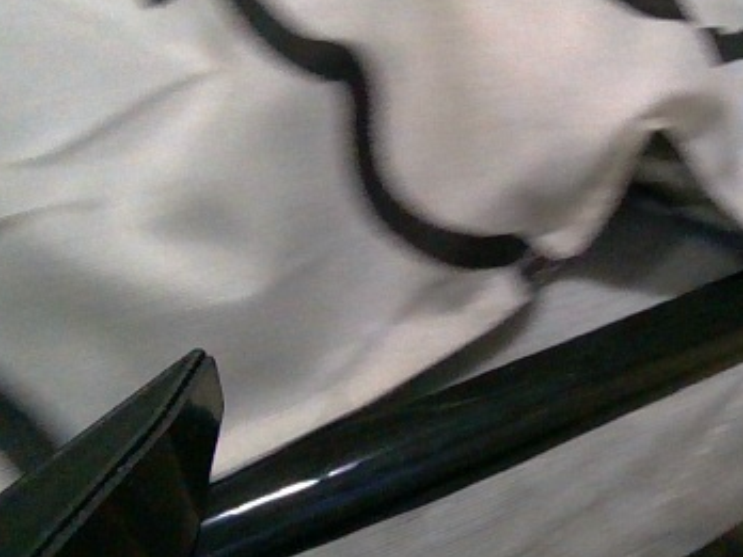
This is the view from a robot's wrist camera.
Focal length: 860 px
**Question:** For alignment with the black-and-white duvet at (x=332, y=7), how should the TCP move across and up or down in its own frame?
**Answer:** 34 millimetres to the left / 26 millimetres up

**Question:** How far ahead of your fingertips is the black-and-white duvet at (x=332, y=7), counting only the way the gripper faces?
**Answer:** 69 millimetres

